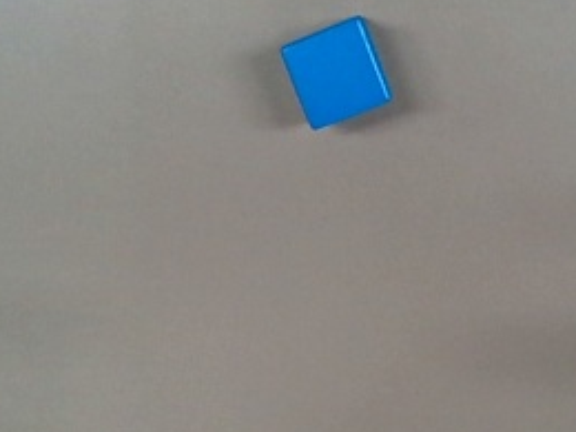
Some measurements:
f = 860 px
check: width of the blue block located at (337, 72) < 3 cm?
no
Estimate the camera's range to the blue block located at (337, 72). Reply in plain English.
Seen from the camera, the blue block located at (337, 72) lies at a depth of 47.7 cm.
